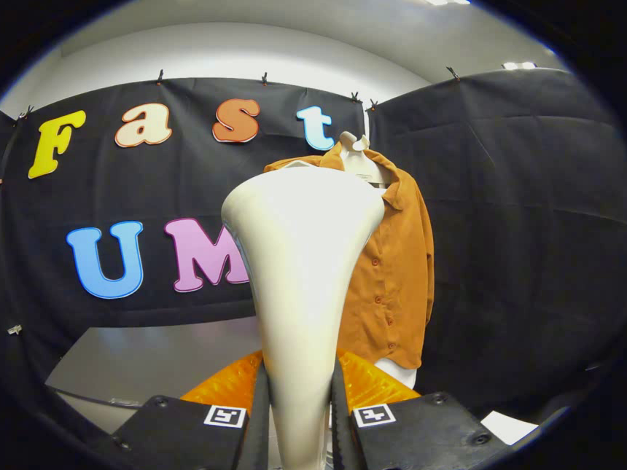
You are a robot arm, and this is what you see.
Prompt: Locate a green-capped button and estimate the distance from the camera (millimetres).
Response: No green-capped button visible.

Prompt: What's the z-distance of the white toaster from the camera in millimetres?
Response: Not found.

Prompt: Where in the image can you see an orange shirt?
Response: 395,267

